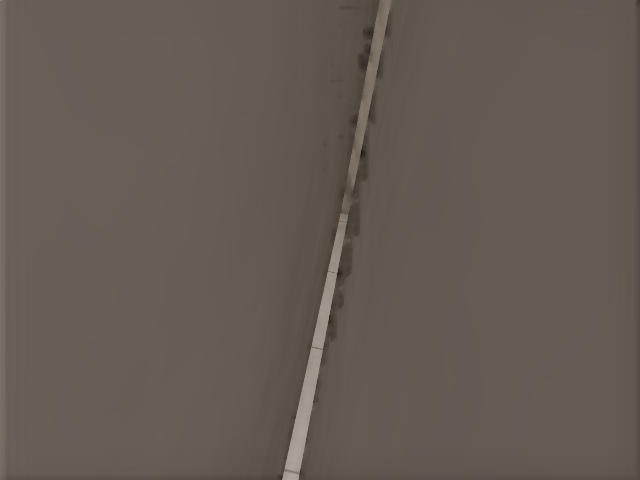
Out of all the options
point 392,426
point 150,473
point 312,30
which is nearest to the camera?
point 392,426

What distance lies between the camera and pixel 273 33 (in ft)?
0.47

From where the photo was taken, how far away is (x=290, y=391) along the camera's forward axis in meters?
0.73

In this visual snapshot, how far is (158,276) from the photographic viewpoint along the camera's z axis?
8.8cm

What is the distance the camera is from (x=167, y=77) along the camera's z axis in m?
0.07

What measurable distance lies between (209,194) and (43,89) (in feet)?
0.21

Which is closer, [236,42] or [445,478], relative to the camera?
[445,478]

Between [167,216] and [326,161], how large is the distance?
1.454 ft

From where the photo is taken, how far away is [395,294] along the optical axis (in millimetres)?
82

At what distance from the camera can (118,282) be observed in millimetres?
72

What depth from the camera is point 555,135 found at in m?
0.03

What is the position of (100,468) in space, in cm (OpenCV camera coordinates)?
(-5.1, 5.3, 7.9)

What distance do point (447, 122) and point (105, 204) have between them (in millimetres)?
66

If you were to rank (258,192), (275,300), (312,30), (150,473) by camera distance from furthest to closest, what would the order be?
(275,300), (312,30), (258,192), (150,473)

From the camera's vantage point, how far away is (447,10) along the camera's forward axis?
3.42 inches

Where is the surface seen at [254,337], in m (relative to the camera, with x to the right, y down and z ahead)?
(-0.044, 0.066, 0.229)

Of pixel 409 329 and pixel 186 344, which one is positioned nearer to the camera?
pixel 409 329

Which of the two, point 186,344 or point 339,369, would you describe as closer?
point 186,344

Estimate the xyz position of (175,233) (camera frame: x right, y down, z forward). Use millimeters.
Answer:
(-39, -2, 93)

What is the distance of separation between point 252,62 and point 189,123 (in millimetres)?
52

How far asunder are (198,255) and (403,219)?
0.216ft

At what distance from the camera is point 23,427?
5.5 cm

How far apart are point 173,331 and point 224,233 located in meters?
0.04
